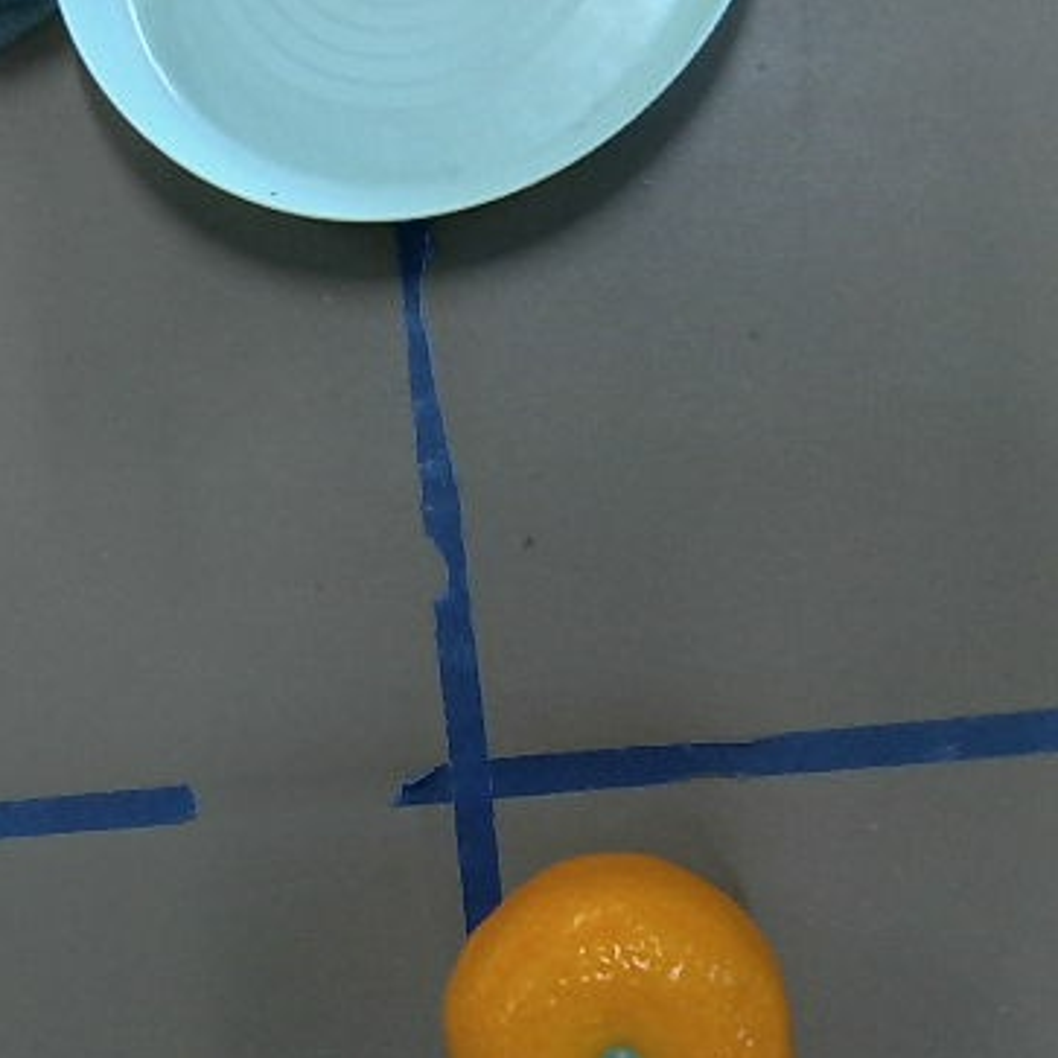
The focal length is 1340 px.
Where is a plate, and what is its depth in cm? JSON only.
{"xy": [354, 39], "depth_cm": 35.6}
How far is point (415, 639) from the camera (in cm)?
34.7
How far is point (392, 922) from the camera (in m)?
0.34
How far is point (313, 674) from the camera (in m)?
0.35
